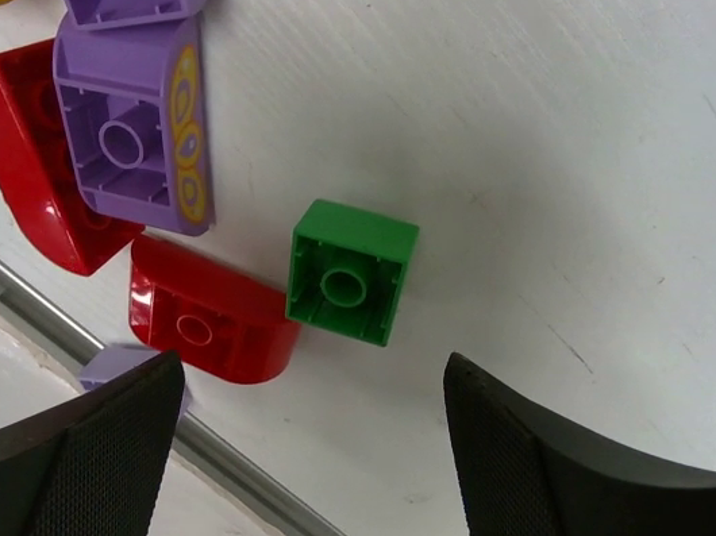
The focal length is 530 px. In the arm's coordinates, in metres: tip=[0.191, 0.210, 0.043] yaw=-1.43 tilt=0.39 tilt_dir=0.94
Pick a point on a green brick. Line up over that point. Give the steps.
Green brick: pixel (350, 251)
Where the gripper would land: (345, 296)
Offset right in the picture ≈ 0.005 m
Offset up in the picture ≈ 0.028 m
Picture right, in the arm's axes = (cos(yaw), sin(yaw)) = (cos(-1.43), sin(-1.43)) = (0.140, -0.990)
Picture up, in the arm's axes = (-sin(yaw), cos(yaw)) = (0.990, 0.140)
Move = offset right * picture right + offset up * picture up = 0.005 * (0.140, -0.990) + 0.028 * (0.990, 0.140) = (0.028, -0.001) m
New position = tip + move = (0.191, 0.210) + (0.028, -0.001) = (0.219, 0.209) m
Distance to move = sqrt(0.028^2 + (-0.001)^2) = 0.028 m
Lined up before the move (within 0.02 m)? 0.028 >= 0.02, so no
